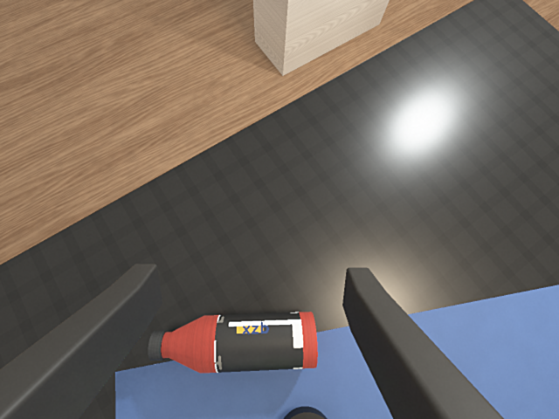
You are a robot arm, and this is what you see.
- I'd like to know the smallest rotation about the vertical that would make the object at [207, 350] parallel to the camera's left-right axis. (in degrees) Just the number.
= 2
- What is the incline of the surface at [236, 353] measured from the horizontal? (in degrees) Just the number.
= 14
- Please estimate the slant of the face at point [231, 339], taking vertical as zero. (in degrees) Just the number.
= 77
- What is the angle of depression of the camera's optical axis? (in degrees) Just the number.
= 73
